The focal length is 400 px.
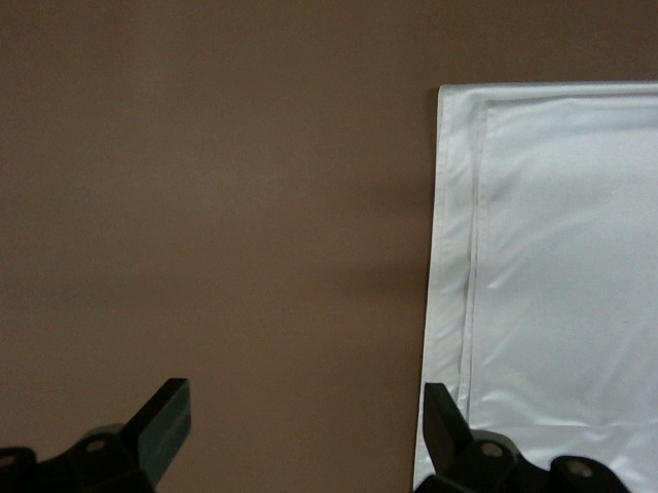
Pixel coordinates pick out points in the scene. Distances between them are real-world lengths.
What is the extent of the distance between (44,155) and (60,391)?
27.1 cm

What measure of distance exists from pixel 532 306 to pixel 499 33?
27.9 cm

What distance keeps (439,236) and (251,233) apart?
0.20 metres

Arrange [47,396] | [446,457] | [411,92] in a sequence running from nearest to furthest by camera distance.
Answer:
[446,457] → [411,92] → [47,396]

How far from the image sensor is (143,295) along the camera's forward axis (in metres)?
0.44

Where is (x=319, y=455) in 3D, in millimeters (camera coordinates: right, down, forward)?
(-15, 240, 464)

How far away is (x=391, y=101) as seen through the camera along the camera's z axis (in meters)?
0.40

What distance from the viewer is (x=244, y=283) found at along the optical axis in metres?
0.43

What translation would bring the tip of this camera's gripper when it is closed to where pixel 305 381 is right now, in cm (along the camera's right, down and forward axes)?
(-1.9, 8.5, 28.5)

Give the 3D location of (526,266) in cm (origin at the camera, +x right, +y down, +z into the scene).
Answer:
(20.5, 1.6, 41.7)

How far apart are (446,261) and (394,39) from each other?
229 mm

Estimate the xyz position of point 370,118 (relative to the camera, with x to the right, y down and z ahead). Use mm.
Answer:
(39, -133, 401)

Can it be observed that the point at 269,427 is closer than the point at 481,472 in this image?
No

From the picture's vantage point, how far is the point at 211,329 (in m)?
0.44

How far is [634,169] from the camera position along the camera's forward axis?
0.40m

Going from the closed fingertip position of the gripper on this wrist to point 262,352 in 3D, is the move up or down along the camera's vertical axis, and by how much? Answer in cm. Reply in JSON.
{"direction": "down", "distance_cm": 5.2}

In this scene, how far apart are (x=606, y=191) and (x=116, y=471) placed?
464mm

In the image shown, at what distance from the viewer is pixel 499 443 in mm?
109

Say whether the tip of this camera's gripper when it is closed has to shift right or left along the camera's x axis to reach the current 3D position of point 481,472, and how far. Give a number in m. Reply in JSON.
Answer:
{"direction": "right", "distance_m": 0.047}

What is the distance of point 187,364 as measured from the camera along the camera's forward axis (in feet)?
1.48

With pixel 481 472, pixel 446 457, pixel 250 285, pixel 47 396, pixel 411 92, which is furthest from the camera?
pixel 47 396

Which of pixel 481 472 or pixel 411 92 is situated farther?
pixel 411 92

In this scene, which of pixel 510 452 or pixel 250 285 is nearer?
pixel 510 452

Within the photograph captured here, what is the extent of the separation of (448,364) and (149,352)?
337mm

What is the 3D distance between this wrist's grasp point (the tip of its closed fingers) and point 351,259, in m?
0.27

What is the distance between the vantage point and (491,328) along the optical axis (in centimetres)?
42.9

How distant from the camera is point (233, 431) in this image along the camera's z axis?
463 millimetres
